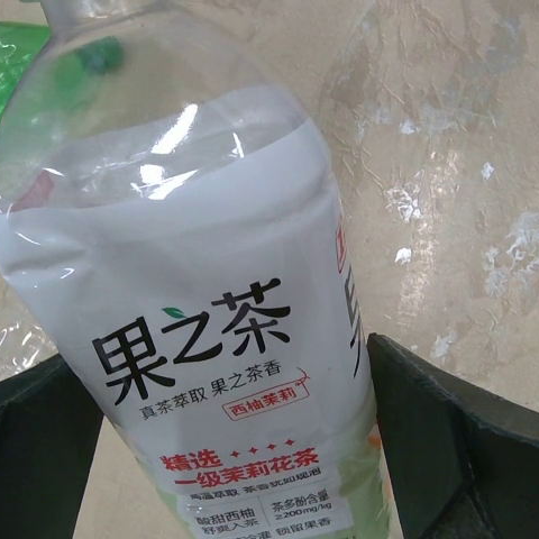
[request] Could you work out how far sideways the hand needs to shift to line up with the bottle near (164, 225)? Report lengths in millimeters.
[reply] left: 11
